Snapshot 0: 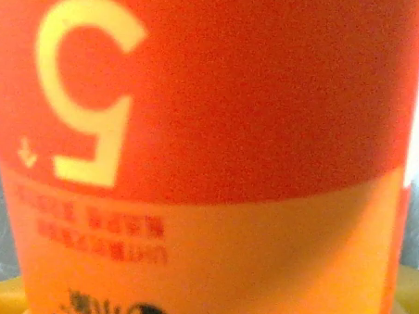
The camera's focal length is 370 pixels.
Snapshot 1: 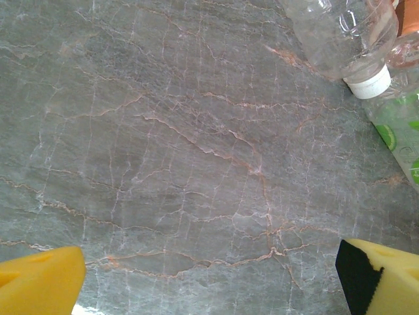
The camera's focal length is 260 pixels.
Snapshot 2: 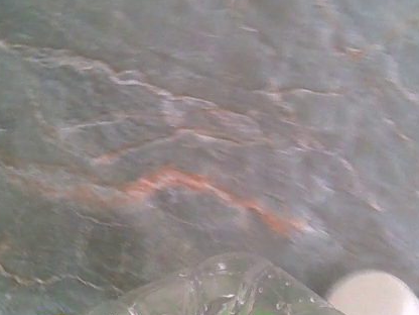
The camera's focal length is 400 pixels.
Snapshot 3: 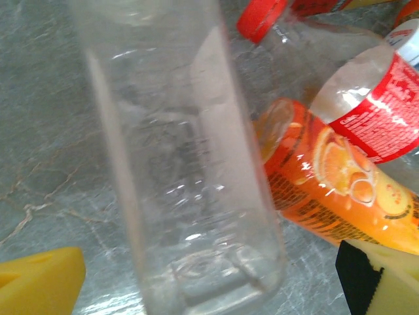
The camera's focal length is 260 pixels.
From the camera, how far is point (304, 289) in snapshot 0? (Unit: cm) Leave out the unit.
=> 4.6
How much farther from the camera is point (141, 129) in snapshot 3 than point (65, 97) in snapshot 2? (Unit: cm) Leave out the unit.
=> 4.7
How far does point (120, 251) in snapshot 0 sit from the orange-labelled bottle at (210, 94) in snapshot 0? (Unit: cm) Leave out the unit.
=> 2.2
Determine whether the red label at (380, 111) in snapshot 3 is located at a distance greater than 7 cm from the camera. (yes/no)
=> yes
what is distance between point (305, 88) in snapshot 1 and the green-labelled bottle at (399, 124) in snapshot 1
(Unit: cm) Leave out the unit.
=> 8.4
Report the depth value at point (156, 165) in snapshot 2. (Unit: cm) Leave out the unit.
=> 13.8
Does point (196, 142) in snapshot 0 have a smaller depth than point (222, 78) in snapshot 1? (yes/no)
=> yes
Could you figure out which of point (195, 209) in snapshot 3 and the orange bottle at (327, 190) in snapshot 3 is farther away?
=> point (195, 209) in snapshot 3
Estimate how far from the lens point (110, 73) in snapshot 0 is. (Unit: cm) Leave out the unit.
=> 3.8
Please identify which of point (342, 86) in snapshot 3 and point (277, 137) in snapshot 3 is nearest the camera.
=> point (277, 137) in snapshot 3
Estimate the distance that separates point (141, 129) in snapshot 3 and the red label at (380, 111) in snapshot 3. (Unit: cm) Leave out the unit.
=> 14.2
